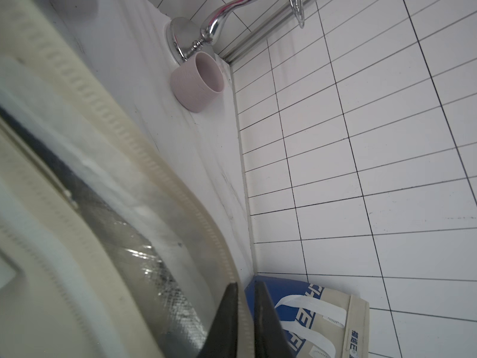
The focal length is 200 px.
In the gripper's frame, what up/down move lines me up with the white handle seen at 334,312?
down 28.5 cm
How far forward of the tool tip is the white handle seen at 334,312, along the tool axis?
16.7 cm
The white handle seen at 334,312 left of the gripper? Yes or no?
no
